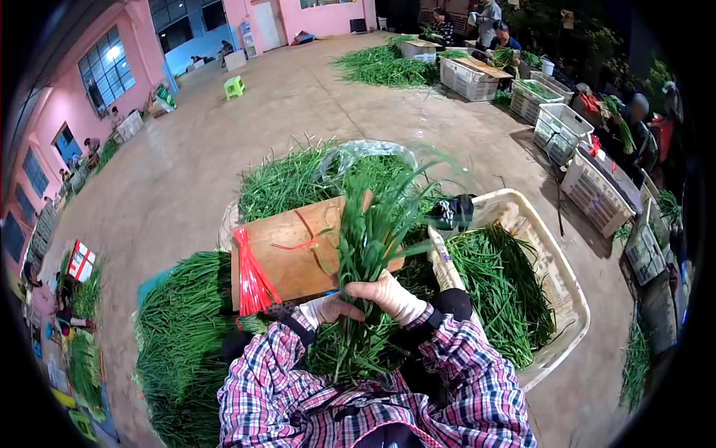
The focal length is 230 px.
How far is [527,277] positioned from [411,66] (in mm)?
2496

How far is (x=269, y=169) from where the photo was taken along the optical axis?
1.485 metres

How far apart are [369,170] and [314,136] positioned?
846mm

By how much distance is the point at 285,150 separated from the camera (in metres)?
1.641

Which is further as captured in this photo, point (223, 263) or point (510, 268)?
point (223, 263)

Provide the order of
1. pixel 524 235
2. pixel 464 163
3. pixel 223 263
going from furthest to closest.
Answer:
pixel 464 163
pixel 223 263
pixel 524 235

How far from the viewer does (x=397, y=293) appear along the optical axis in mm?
353

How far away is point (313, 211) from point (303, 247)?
165mm

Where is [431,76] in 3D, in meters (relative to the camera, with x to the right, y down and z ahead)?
(0.947, -1.602, 2.277)

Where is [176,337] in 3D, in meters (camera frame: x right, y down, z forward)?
(-0.719, 0.516, 0.615)

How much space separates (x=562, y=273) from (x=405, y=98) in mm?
1990

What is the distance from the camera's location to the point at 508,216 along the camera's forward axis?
837 mm

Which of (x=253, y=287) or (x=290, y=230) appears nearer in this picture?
(x=253, y=287)

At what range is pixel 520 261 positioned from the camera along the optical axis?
2.479 feet

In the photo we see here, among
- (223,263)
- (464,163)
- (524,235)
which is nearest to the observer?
(524,235)

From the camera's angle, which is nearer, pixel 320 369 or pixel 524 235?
pixel 320 369

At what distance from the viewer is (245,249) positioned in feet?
2.489

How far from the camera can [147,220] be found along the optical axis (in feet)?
4.198

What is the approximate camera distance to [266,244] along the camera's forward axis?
78.9cm

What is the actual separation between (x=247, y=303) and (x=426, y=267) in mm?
702

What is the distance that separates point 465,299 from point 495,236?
19.92 inches

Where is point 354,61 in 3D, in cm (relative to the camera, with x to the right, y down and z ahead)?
(2.6, -217.8, 281.9)

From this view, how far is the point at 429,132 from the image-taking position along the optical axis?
159.5 cm
